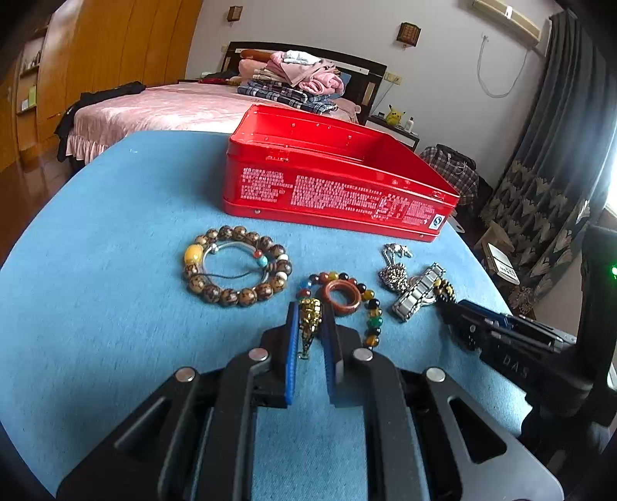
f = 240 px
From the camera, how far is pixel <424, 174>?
0.29 metres.
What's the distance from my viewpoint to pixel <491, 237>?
Around 1.30 metres.
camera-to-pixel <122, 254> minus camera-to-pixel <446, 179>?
Estimated -1.70 metres.
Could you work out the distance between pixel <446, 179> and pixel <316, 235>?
About 2.14 metres.
